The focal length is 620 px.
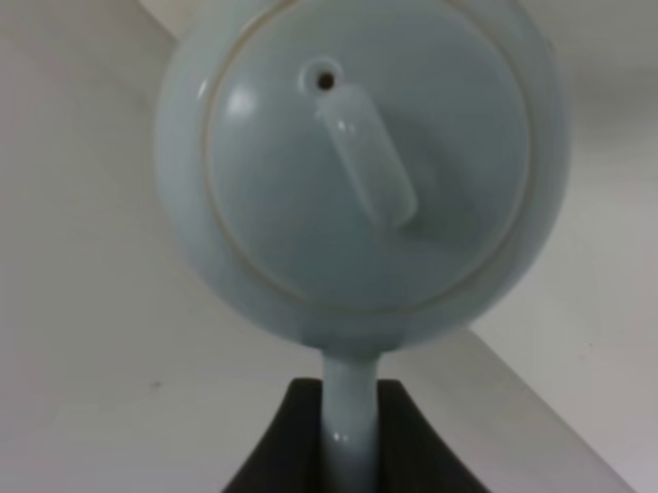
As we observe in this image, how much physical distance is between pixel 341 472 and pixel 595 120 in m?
0.148

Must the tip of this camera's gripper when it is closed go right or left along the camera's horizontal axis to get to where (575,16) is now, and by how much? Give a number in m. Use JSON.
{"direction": "right", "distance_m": 0.063}

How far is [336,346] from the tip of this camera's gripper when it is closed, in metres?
0.028

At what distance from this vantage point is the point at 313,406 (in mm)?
106

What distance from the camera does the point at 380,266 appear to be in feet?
0.310

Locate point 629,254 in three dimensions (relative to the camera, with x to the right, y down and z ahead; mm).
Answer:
(107, 1, 228)

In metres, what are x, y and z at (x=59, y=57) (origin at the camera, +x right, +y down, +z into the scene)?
(-0.138, -0.098, 0.316)

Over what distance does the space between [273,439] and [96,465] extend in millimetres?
257

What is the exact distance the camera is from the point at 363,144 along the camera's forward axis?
87mm

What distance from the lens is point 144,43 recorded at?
30.3cm

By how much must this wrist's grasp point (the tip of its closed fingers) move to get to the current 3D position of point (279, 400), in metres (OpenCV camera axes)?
(-0.033, 0.049, 0.210)

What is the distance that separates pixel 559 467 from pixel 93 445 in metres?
0.246

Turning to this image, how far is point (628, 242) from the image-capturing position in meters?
0.225

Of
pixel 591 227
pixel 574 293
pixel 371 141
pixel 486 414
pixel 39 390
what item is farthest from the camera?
pixel 486 414

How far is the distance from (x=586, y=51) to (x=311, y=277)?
5.12 inches

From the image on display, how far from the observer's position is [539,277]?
26.6 cm

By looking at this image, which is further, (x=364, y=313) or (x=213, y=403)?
(x=213, y=403)

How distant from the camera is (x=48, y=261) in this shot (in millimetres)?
316

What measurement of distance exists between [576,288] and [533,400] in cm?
10.9

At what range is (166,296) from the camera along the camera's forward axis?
0.325 m

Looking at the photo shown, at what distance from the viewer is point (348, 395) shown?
9.9 cm

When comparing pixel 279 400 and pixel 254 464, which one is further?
pixel 279 400

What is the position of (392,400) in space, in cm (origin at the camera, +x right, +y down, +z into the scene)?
(1.0, 2.6, 10.9)

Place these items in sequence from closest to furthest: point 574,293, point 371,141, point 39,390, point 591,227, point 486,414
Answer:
point 371,141
point 591,227
point 574,293
point 39,390
point 486,414

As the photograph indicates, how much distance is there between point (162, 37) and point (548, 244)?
0.196 m

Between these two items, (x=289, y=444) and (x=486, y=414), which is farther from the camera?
(x=486, y=414)

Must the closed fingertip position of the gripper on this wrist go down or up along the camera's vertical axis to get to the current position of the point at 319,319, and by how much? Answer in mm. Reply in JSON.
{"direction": "up", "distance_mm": 19}
